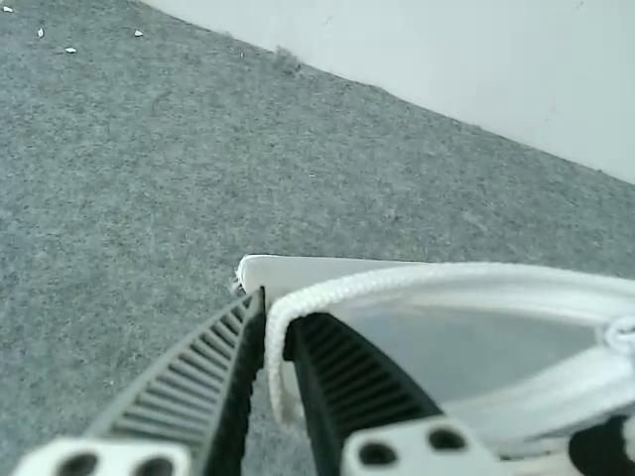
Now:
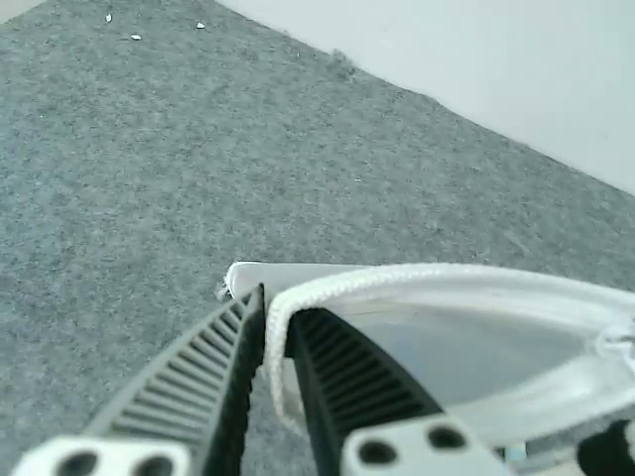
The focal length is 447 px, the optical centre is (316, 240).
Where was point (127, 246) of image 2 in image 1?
[74, 266]
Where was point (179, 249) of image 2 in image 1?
[130, 264]
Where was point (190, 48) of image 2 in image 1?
[128, 56]
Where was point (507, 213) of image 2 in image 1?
[464, 195]
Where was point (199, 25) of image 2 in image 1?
[137, 33]
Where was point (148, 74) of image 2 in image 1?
[86, 87]
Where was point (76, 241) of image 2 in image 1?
[19, 266]
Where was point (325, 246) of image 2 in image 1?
[283, 245]
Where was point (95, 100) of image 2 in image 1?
[31, 118]
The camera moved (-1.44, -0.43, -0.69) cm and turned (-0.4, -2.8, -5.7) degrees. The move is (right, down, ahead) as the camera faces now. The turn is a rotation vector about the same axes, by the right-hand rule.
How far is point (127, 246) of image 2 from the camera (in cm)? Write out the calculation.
Same point in image 1: (74, 266)
Lens distortion: small
With the camera's turn undone = (74, 266) rotated by (0.4, 2.8, 5.7) degrees = (100, 240)
Parallax in x = 100 - 127 = -27 px
Pixels from centre = 100 - 316 = -216 px
Depth = (focal length * move right - pixels from centre * move ahead) / parallax = (447 * (-1.44) - (-216) * (-0.69)) / (-27) = (-643.68 - 149.04) / (-27) = -792.72 / (-27) = 29.4 cm
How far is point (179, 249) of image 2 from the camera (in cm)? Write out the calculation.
Same point in image 1: (130, 264)
Lens distortion: small
With the camera's turn undone = (130, 264) rotated by (0.4, 2.8, 5.7) degrees = (154, 243)
Parallax in x = 154 - 179 = -25 px
Pixels from centre = 154 - 316 = -162 px
Depth = (focal length * move right - pixels from centre * move ahead) / parallax = (447 * (-1.44) - (-162) * (-0.69)) / (-25) = (-643.68 - 111.78) / (-25) = -755.46 / (-25) = 30.2 cm
